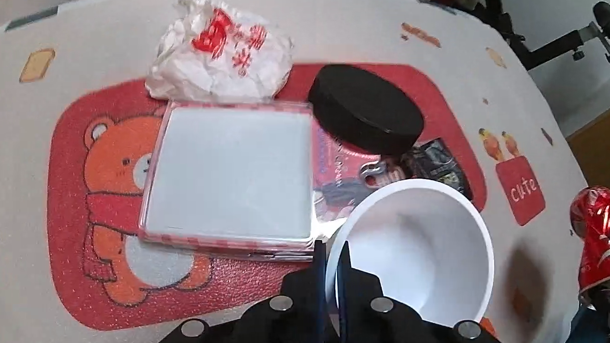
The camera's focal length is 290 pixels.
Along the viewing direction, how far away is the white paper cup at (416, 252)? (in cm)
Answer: It's roughly 15.1 centimeters from the lens.
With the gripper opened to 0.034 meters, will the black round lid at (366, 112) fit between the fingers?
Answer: No.
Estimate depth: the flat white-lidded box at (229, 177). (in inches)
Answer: The flat white-lidded box at (229, 177) sits about 6.6 inches away.
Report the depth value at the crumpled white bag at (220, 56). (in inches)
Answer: 7.1 inches or so.
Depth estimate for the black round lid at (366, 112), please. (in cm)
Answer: It's about 18.9 centimeters away.
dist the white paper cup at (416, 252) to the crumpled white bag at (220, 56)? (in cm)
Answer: About 18.1 centimeters.
